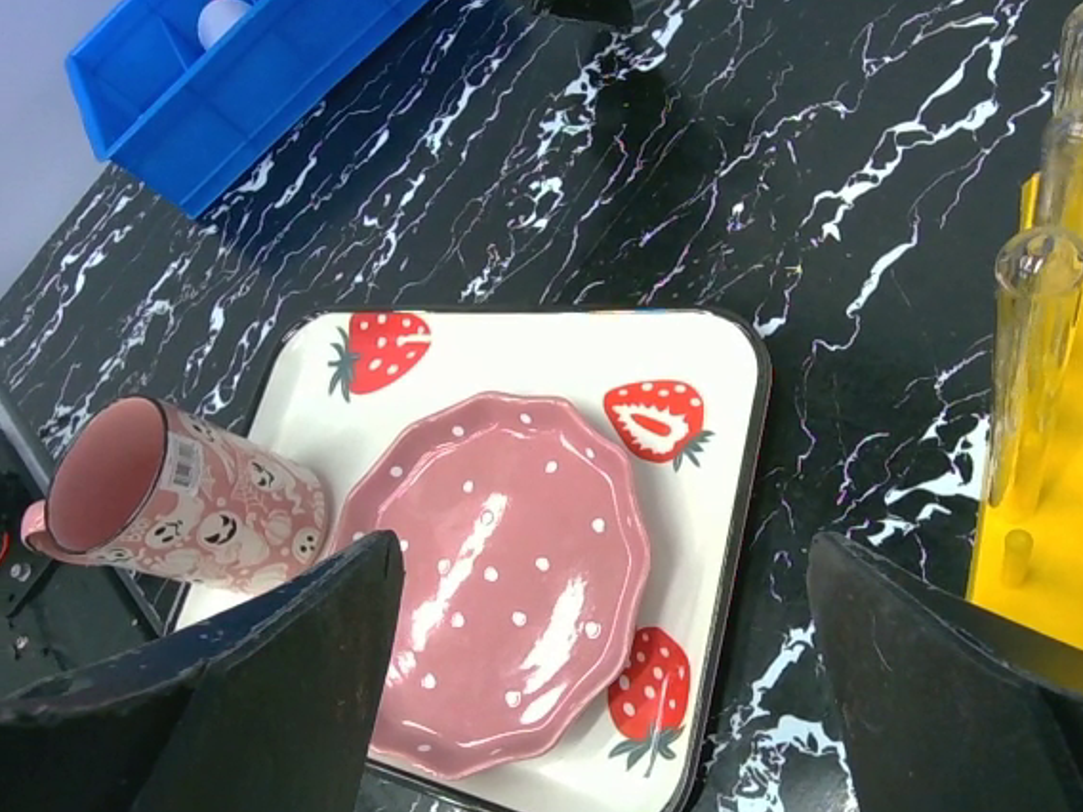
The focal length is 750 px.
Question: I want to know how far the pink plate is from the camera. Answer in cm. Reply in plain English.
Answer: The distance between the lens and the pink plate is 40.0 cm.

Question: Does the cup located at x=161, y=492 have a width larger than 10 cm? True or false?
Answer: False.

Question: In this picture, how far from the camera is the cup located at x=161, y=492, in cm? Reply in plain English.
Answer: The z-distance from the camera to the cup located at x=161, y=492 is 35.5 cm.

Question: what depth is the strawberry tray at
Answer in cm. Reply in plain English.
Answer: The strawberry tray has a depth from the camera of 39.7 cm.

